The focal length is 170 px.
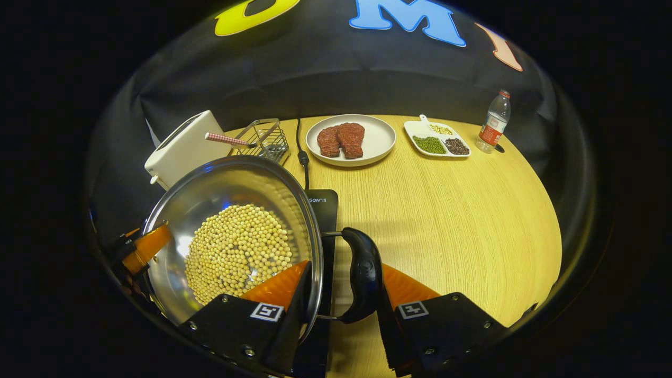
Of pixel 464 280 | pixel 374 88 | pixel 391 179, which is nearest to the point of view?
pixel 464 280

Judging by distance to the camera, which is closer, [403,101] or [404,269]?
[404,269]

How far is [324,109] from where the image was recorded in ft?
1.471

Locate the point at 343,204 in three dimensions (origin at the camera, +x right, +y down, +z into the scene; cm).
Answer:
(1.1, 2.6, 25.0)

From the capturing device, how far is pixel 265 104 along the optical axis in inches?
16.69

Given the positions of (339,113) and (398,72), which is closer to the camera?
(398,72)

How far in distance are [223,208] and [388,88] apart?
494 millimetres

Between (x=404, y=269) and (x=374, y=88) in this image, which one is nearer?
(x=404, y=269)

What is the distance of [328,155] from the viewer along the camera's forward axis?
32.3 cm

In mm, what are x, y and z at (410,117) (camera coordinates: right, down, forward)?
(225, -246, 435)

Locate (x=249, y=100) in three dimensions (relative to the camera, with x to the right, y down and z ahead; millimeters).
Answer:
(-266, -313, 405)

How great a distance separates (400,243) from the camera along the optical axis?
0.649 ft

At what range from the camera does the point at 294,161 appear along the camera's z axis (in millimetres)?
347

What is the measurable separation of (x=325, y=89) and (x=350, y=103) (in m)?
0.087

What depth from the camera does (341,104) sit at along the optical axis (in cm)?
43.0

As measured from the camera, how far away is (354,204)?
0.810ft

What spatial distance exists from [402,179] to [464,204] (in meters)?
0.120

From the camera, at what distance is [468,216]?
0.204 m

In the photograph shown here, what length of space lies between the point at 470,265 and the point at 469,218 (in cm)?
8.4

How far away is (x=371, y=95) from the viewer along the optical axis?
1.314 ft

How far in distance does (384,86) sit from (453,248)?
0.455 metres

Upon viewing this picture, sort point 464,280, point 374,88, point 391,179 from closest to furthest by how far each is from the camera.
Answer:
point 464,280
point 391,179
point 374,88

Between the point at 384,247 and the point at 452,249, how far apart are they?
10.0 cm
